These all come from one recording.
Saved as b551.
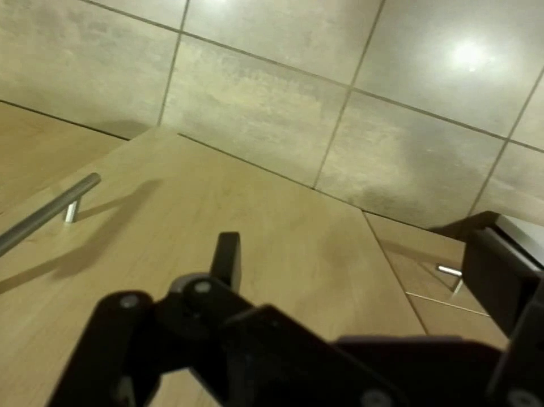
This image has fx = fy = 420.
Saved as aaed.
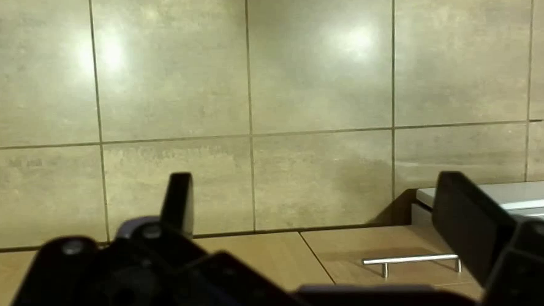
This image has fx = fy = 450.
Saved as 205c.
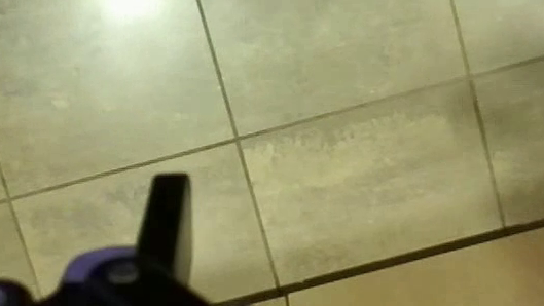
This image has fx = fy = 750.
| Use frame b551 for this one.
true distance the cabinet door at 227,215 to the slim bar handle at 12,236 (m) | 0.31 |
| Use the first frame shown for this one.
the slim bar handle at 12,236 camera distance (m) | 0.31 |
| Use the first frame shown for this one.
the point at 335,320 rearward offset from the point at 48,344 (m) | 0.13 |
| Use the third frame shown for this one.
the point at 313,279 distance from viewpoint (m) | 1.16 |
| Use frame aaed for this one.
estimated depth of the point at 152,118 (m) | 1.03 |
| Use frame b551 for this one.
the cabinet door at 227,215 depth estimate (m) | 0.59 |
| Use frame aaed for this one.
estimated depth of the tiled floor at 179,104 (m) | 1.04 |
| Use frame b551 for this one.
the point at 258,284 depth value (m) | 0.44 |
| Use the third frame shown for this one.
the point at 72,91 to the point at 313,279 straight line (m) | 0.46 |
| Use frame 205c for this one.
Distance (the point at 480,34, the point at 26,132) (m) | 0.68 |
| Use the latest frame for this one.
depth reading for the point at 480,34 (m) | 1.10 |
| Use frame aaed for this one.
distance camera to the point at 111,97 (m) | 1.00 |
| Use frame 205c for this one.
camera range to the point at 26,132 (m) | 1.10 |
